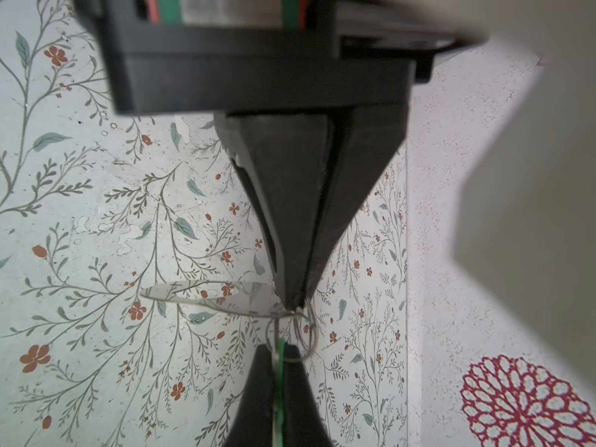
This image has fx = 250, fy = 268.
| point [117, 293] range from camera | 8.8 inches |
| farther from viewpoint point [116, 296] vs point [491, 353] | Point [491, 353] |
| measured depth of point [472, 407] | 19.4 inches |
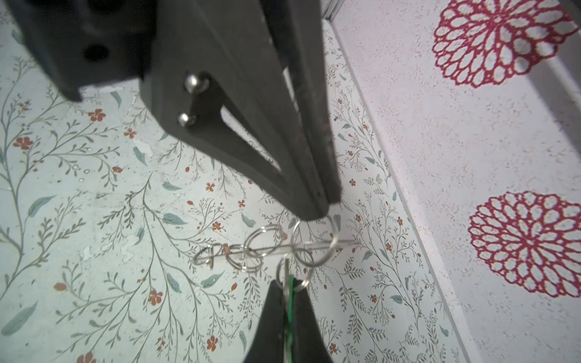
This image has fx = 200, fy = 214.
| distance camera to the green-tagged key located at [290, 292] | 3.3 inches |
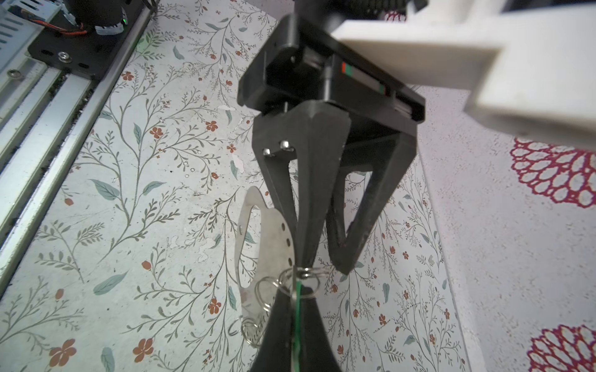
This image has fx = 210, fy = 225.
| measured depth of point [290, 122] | 3.6 inches |
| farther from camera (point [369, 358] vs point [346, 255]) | Point [369, 358] |
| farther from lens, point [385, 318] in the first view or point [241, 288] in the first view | Point [385, 318] in the first view |
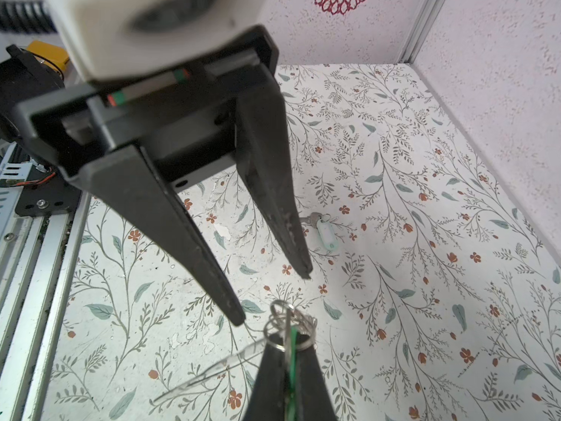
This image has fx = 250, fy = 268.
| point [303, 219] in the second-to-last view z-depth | 3.8 inches |
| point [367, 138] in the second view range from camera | 20.9 inches |
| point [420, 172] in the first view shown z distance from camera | 26.0 inches |
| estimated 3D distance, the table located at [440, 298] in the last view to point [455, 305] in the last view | 0.8 inches |
